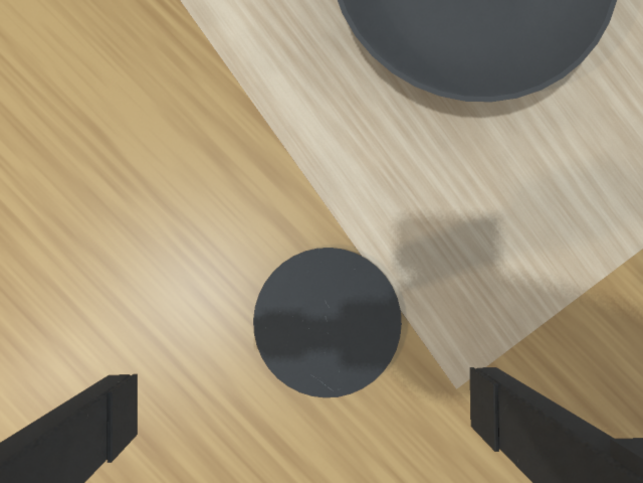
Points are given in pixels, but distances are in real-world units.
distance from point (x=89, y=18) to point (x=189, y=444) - 268 mm.
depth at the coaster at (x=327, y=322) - 241 mm.
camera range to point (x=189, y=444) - 239 mm.
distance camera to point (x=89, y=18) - 255 mm.
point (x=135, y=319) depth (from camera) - 243 mm.
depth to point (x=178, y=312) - 245 mm.
